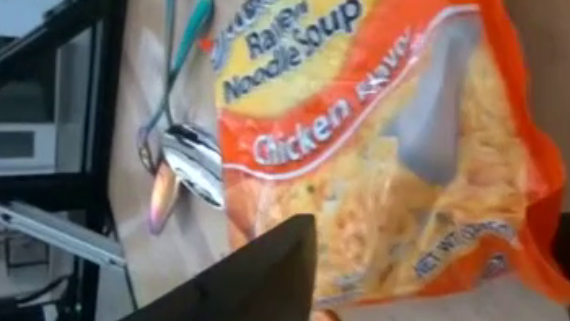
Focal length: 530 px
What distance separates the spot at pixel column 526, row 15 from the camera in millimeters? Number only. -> 118
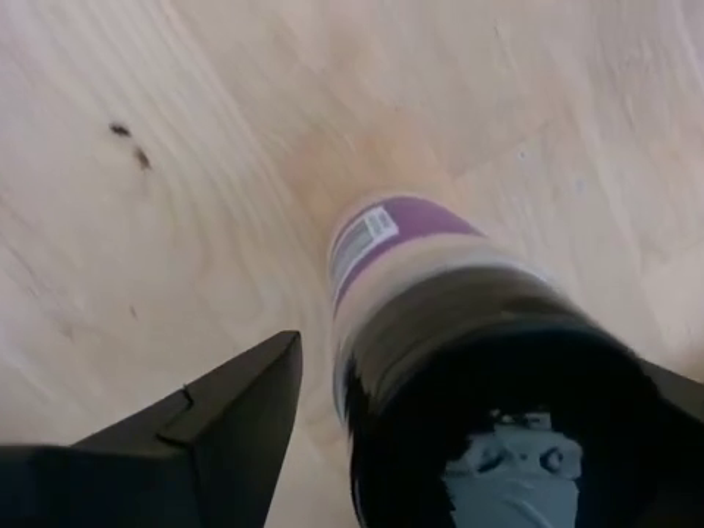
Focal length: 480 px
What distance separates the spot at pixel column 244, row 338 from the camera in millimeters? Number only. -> 172
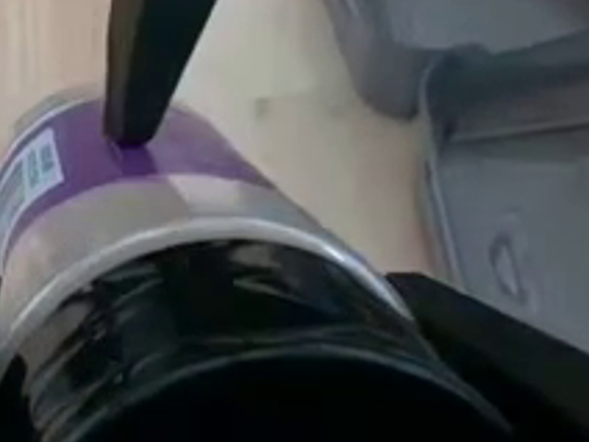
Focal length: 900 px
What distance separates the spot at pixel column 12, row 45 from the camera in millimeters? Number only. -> 445
